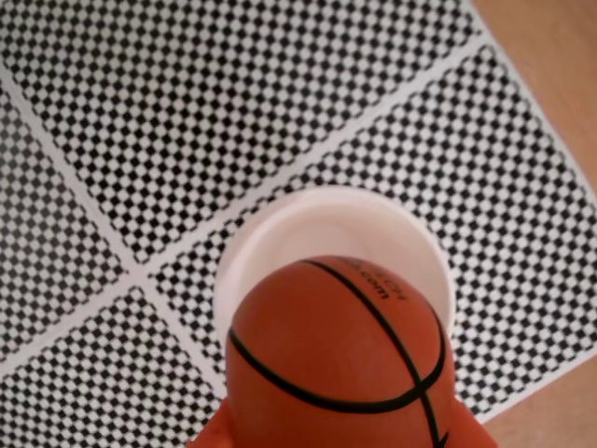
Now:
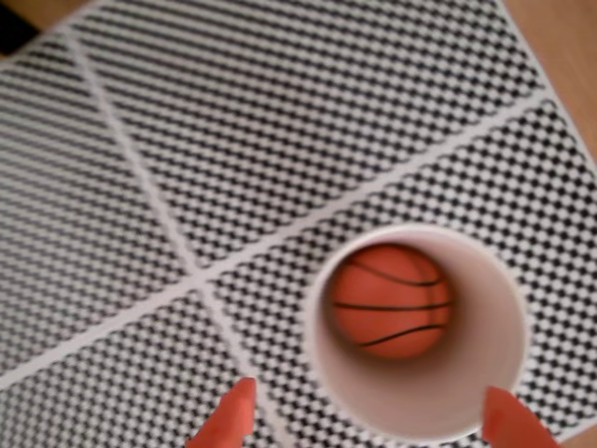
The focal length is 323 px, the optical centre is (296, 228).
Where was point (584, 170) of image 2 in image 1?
[529, 116]
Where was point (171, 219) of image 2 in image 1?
[101, 215]
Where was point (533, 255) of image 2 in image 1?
[482, 212]
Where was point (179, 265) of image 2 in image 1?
[117, 263]
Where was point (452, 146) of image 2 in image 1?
[388, 106]
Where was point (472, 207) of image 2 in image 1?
[412, 168]
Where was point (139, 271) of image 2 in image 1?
[75, 274]
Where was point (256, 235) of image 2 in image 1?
[194, 222]
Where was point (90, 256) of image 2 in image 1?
[24, 263]
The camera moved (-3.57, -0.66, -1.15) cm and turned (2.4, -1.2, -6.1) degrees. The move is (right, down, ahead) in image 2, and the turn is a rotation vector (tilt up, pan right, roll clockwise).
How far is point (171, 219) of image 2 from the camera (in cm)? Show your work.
Same point in image 1: (101, 215)
Lens distortion: small
With the camera's turn undone = (101, 215) rotated by (-2.4, 1.2, 6.1) degrees = (112, 209)
Parallax in x = 112 - 171 = -59 px
Pixels from centre = 112 - 296 = -184 px
Depth = (focal length * move right - pixels from centre * move ahead) / parallax = (323 * (-3.57) - (-184) * (-1.15)) / (-59) = (-1153.11 - 211.6) / (-59) = -1364.71 / (-59) = 23.1 cm
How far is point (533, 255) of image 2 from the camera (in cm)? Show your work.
Same point in image 1: (482, 212)
Lens distortion: small
With the camera's turn undone = (482, 212) rotated by (-2.4, 1.2, 6.1) degrees = (491, 246)
Parallax in x = 491 - 533 = -42 px
Pixels from centre = 491 - 296 = 195 px
Depth = (focal length * move right - pixels from centre * move ahead) / parallax = (323 * (-3.57) - 195 * (-1.15)) / (-42) = (-1153.11 - (-224.25)) / (-42) = -928.86 / (-42) = 22.1 cm
